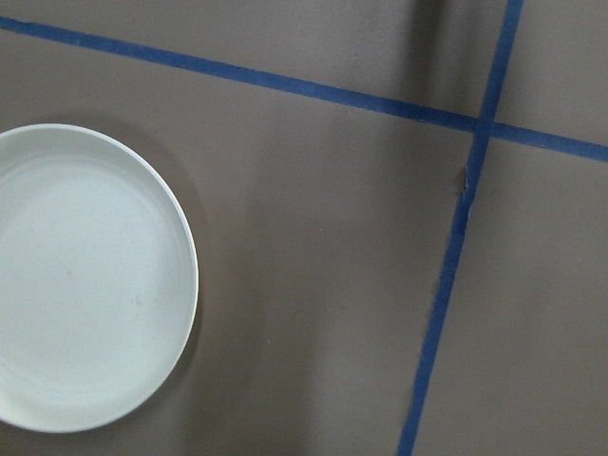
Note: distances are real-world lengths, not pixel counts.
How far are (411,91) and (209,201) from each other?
0.515ft

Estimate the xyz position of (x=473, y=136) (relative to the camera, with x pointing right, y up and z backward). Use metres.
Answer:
(0.111, 0.060, -0.290)

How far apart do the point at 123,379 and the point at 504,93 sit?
1.058 feet

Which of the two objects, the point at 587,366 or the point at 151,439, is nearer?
the point at 587,366

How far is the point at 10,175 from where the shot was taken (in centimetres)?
30.8

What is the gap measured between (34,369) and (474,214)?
32.6 centimetres

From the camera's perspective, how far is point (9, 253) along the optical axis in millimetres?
315

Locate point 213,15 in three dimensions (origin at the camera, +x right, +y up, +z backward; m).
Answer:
(-0.063, 0.145, -0.302)

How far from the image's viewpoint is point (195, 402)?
1.031 feet

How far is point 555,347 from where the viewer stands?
0.290m

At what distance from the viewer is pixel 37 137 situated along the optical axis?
0.965ft

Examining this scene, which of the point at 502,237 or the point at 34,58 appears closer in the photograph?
the point at 502,237

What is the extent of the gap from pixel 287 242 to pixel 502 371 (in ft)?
0.550

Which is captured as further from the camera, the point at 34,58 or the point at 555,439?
the point at 34,58

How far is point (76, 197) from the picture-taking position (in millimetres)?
310

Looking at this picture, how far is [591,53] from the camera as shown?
11.10 inches

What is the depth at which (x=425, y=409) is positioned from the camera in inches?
11.73

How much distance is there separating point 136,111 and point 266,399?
222 mm

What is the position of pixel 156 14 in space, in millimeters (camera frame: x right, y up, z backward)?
(-104, 148, -306)

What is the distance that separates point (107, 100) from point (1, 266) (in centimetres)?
14.3

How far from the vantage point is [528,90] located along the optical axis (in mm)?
286
